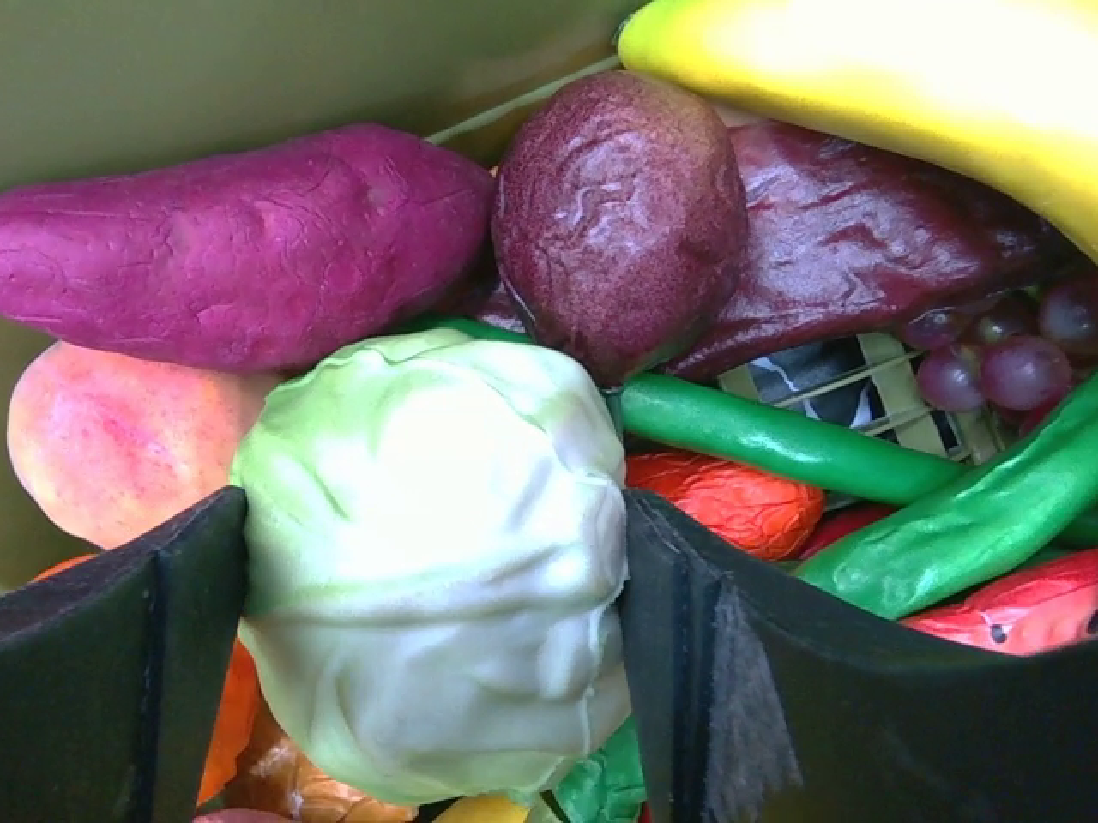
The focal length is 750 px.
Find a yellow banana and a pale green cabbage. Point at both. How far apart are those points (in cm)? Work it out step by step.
Yellow banana: at (982, 112), depth ≈ 12.8 cm
Pale green cabbage: at (433, 556), depth ≈ 12.3 cm
Gap in the image plane ≈ 12.2 cm
Depth gap = 12.8 − 12.3 = 0.5 cm
Straight-line distance = √(gap in the image plane² + depth gap²) = √(12.2² + 0.5²) = 12.2 cm
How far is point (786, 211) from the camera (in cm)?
17.4
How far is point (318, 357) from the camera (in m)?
0.161
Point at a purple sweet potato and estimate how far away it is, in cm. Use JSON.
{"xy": [217, 225], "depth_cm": 14.5}
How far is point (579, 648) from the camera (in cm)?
12.7
